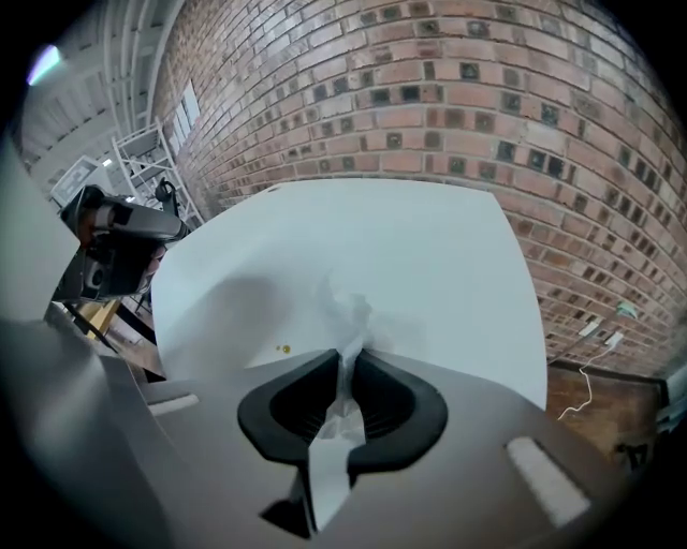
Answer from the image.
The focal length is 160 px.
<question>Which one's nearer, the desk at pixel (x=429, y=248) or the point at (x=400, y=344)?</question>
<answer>The point at (x=400, y=344), I think.</answer>
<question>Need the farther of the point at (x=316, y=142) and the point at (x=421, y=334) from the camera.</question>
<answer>The point at (x=316, y=142) is deeper.</answer>
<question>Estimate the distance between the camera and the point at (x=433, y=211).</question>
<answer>9.9 in, roughly.</answer>
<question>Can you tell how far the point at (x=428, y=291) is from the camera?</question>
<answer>Somewhere near 5.8 in.</answer>
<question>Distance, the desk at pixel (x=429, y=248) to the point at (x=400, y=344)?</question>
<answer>Best guess: 4.9 in.</answer>
